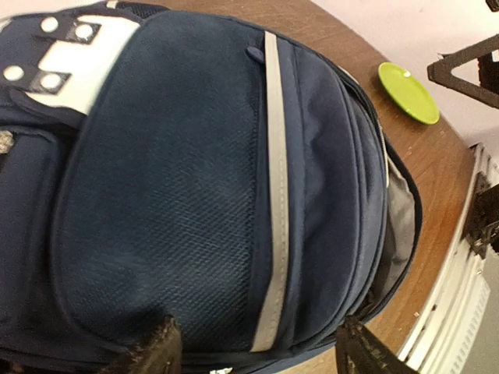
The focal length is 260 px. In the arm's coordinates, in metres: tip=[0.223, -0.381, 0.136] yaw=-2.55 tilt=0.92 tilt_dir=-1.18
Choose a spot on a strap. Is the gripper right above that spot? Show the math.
Strap: at (266, 334)
Spot straight below the gripper: (250, 329)
Gap right in the image ≈ 0.006 m
Gap up in the image ≈ -0.003 m
Image right, in the arm's axes = (cos(yaw), sin(yaw)) = (cos(-2.55), sin(-2.55)) = (-0.830, -0.558)
Image up, in the arm's axes = (-sin(yaw), cos(yaw)) = (0.558, -0.830)
Move = gap right * image right + gap up * image up = 0.006 * (-0.830, -0.558) + (-0.003) * (0.558, -0.830) = (-0.007, -0.001) m
New position = tip + move = (0.223, -0.381) + (-0.007, -0.001) = (0.216, -0.382) m
Length of the move = sqrt((-0.007)^2 + (-0.001)^2) = 0.007 m
Lined up (within 0.02 m)? 0.007 < 0.02, so yes
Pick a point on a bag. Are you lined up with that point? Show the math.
Bag: at (199, 173)
Spot straight below the gripper: (250, 329)
Gap right in the image ≈ -0.028 m
Gap up in the image ≈ 0.068 m
Image right, in the arm's axes = (cos(yaw), sin(yaw)) = (cos(-2.55), sin(-2.55)) = (-0.830, -0.558)
Image up, in the arm's axes = (-sin(yaw), cos(yaw)) = (0.558, -0.830)
Move = gap right * image right + gap up * image up = -0.028 * (-0.830, -0.558) + 0.068 * (0.558, -0.830) = (0.061, -0.041) m
New position = tip + move = (0.223, -0.381) + (0.061, -0.041) = (0.284, -0.422) m
Length of the move = sqrt(0.061^2 + (-0.041)^2) = 0.073 m
Lined up (within 0.02 m)? 0.073 >= 0.02, so no
